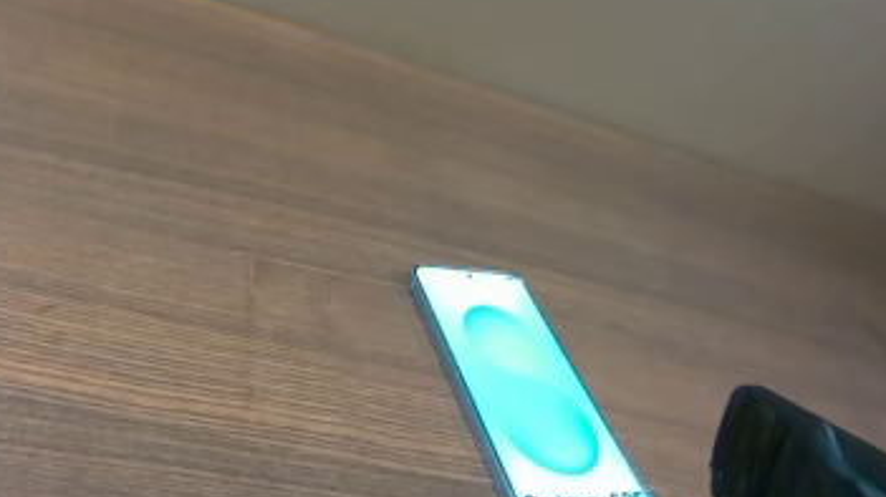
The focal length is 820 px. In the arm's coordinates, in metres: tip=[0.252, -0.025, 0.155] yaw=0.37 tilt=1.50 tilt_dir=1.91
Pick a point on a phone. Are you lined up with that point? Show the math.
Phone: pixel (574, 495)
Going straight down, the gripper lands: below the picture
Offset right in the picture ≈ 0.170 m
Offset up in the picture ≈ 0.145 m
Picture right, in the arm's axes = (cos(yaw), sin(yaw)) = (cos(0.37), sin(0.37)) = (0.932, 0.362)
Picture up, in the arm's axes = (-sin(yaw), cos(yaw)) = (-0.362, 0.932)
Move = offset right × picture right + offset up × picture up = 0.170 × (0.932, 0.362) + 0.145 × (-0.362, 0.932) = (0.106, 0.197) m
New position = tip + move = (0.252, -0.025) + (0.106, 0.197) = (0.358, 0.172) m
Length of the move = √(0.106² + 0.197²) = 0.224 m
Lined up (within 0.02 m)? 0.224 ≥ 0.02, so no
